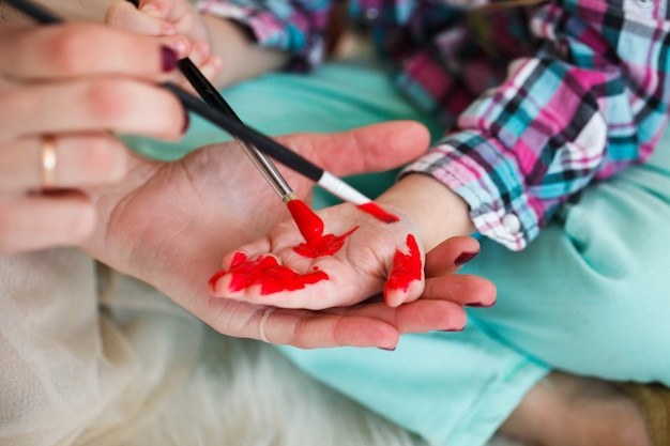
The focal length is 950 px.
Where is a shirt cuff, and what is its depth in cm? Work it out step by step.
Location: (484, 194)
Endpoints: (430, 150), (536, 235)
Apparent size = √((536 - 430)² + (235 - 150)²) = 136 px
Actual size ≈ 6.8 cm
Distance = focal length · actual size / apparent size = 950 · 6.8 / 136 = 47.5 cm
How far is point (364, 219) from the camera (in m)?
0.427
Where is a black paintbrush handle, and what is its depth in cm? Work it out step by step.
Location: (246, 135)
Endpoints: (165, 86), (319, 175)
Apparent size = √((319 - 165)² + (175 - 86)²) = 178 px
Actual size ≈ 6.9 cm
Distance = focal length · actual size / apparent size = 950 · 6.9 / 178 = 36.8 cm
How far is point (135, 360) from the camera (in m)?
0.499
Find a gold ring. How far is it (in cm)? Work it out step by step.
Location: (48, 160)
Endpoints: (47, 188), (48, 135)
Apparent size = √((48 - 47)² + (188 - 135)²) = 53 px
Actual size ≈ 1.9 cm
Distance = focal length · actual size / apparent size = 950 · 1.9 / 53 = 34.1 cm
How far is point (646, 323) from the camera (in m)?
0.460
